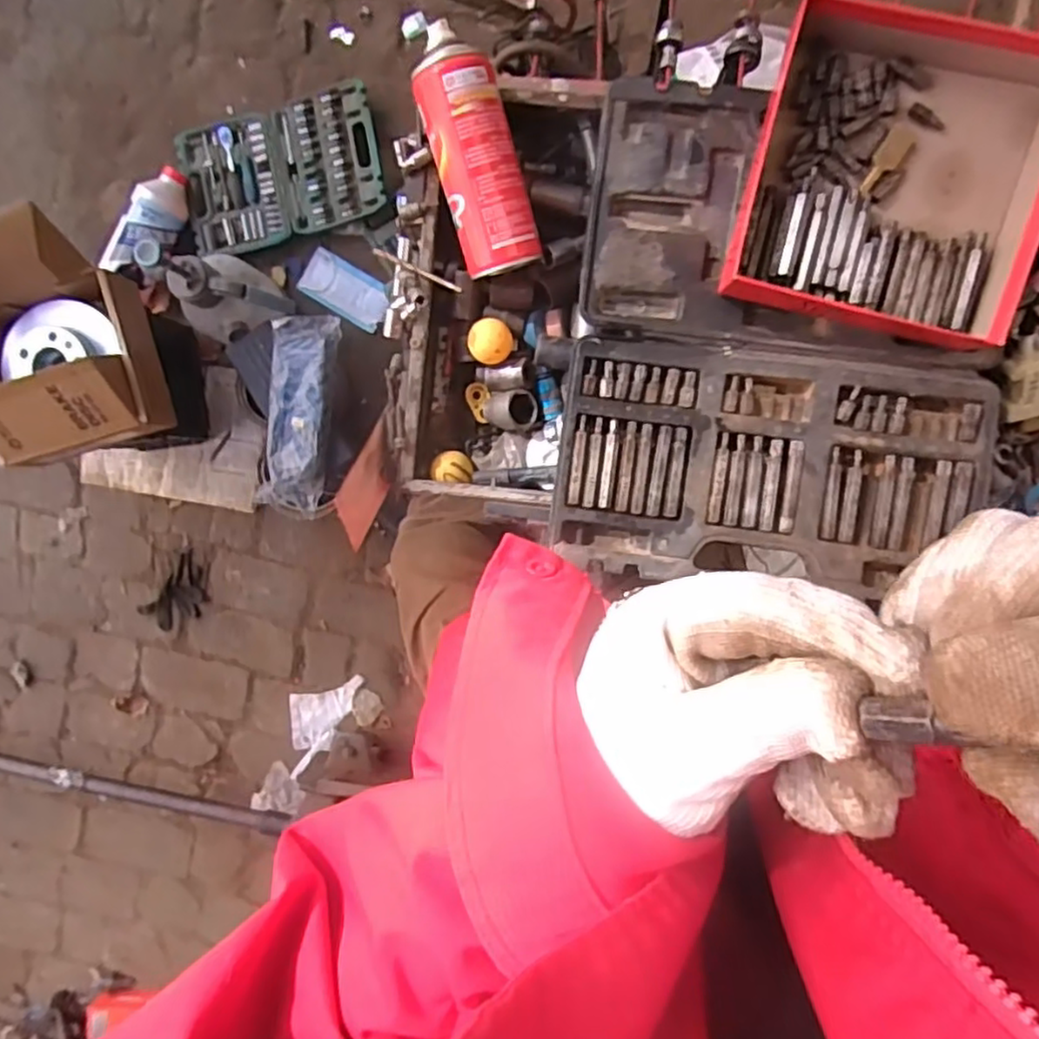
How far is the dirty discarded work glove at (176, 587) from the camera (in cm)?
140.5
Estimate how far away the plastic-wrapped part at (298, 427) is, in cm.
113.6
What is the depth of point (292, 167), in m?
1.29
